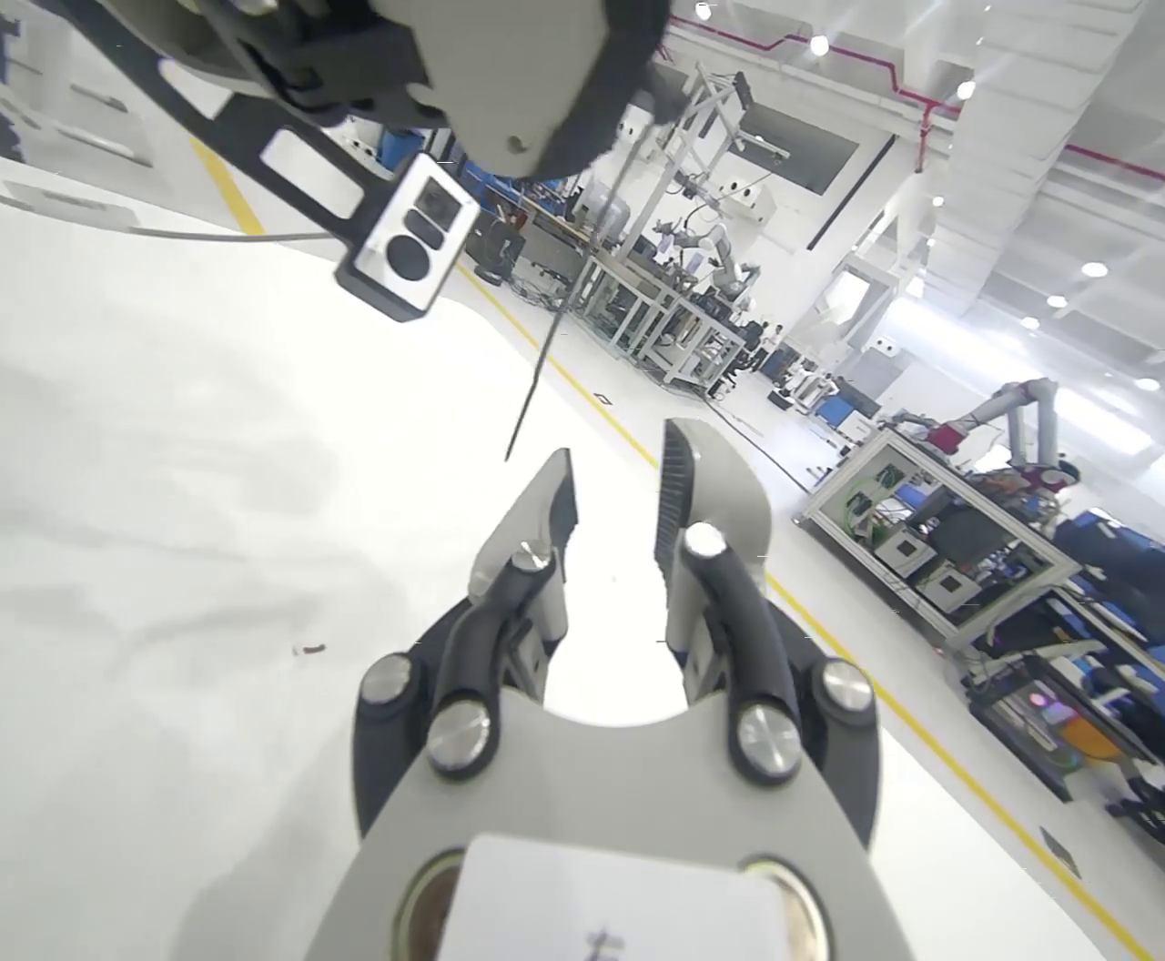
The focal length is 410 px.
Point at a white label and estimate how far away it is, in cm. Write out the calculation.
Position in the image: (528, 899)
Edges: (454, 898), (781, 898)
Size in the image = 781 - 454 = 327 px
Physical size ≈ 3.5 cm
Depth = focal length · physical size / size in the image = 410 · 3.5 / 327 = 4.4 cm
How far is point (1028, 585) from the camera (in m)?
2.381
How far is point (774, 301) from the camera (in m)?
5.894
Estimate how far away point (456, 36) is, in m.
0.084
